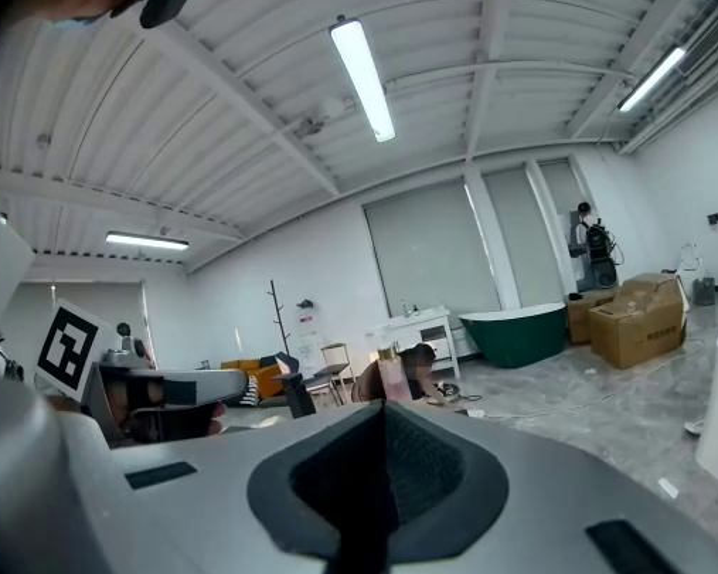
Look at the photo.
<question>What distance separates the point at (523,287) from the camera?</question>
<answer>2.46 metres</answer>
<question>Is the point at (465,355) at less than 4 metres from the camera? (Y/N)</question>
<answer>Y</answer>
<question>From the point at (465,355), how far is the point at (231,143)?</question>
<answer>3.68 metres</answer>
